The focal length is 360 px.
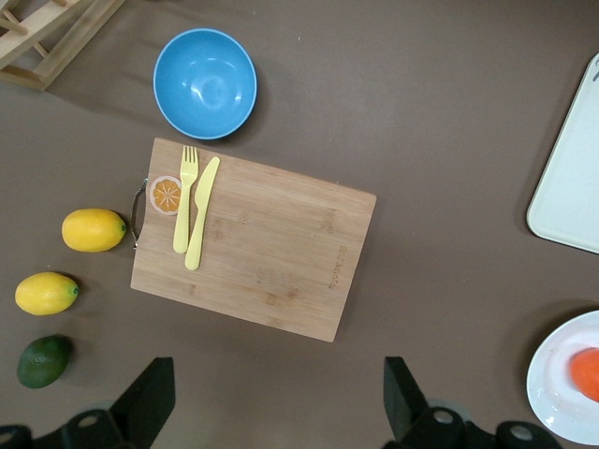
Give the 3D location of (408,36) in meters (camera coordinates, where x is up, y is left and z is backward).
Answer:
(0.259, -0.143, -0.487)

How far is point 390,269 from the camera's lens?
549mm

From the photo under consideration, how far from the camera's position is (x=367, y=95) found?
0.504 meters

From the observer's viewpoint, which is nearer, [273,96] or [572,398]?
[273,96]

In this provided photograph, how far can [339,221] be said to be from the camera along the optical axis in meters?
0.525

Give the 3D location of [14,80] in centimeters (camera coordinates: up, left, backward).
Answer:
(19.7, 38.4, -48.0)

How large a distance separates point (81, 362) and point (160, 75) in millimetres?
488

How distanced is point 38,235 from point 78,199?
9.2 centimetres

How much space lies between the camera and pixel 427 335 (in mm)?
565

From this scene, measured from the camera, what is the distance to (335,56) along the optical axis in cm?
49.7

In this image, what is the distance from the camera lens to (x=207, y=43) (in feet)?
1.539

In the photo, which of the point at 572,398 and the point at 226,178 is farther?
the point at 572,398

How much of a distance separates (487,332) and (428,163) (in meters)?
0.280

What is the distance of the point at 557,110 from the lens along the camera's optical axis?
493 mm

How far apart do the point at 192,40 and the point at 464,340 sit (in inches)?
22.92

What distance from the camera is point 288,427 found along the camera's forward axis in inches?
23.99

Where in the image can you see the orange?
[589, 373]
